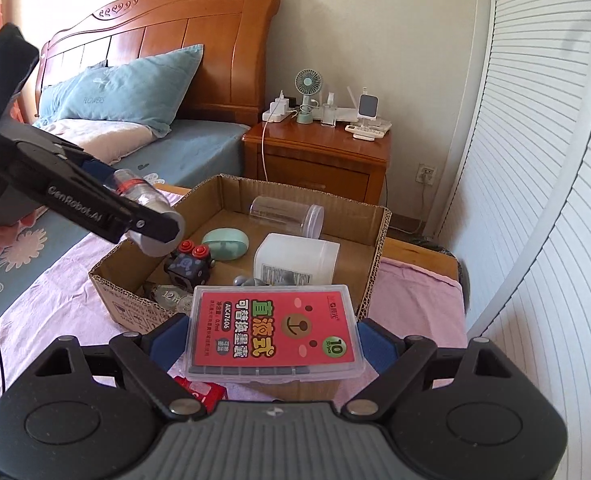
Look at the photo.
### For this image, determine the depth of point (x=477, y=230).
82.8cm.

### Which sits in front relative to the camera, point (x=436, y=113) or point (x=223, y=342)?
Point (x=223, y=342).

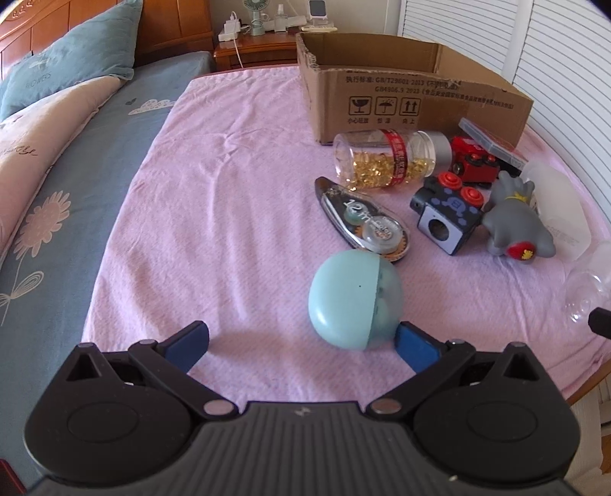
### For this image, determine the depth of point (x=483, y=134).
20.2cm.

### Which sits in front relative to the camera, point (x=88, y=178) or point (x=320, y=186)?
Point (x=320, y=186).

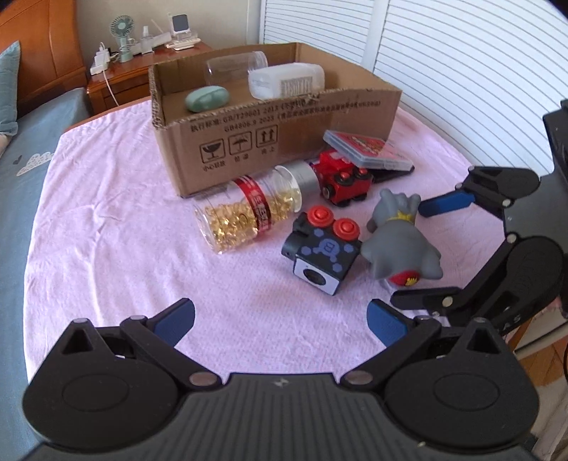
### For this image, determine the depth of point (x=392, y=206).
18.4cm.

### Which sits in front relative to the camera, point (x=340, y=250) or point (x=78, y=156)?
Point (x=340, y=250).

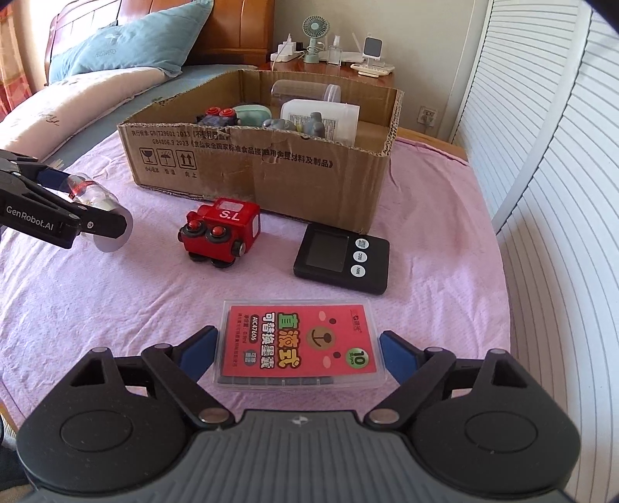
### For this image, determine the depth of point (x=378, y=88).
33.6cm.

### Which sits in front relative to the camera, point (x=64, y=302) or point (x=182, y=170)?
Point (x=64, y=302).

